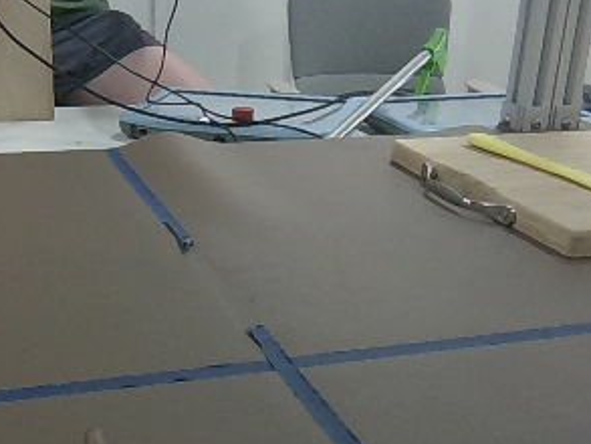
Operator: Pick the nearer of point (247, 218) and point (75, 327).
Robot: point (75, 327)
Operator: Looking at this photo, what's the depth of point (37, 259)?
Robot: roughly 52.0cm
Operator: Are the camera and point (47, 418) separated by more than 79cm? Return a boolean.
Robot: false
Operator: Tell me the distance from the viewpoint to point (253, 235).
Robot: roughly 57.6cm
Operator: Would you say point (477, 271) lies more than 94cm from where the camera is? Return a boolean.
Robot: false
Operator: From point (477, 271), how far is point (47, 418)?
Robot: roughly 27.2cm
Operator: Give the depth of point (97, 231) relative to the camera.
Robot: roughly 57.0cm
